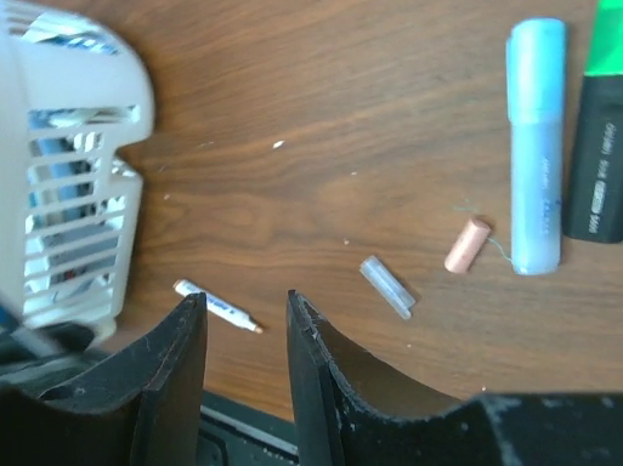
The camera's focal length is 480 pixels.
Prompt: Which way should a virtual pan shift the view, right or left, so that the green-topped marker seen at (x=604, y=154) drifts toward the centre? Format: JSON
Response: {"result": "right"}

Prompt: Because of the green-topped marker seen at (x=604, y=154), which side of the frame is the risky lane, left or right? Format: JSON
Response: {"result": "right"}

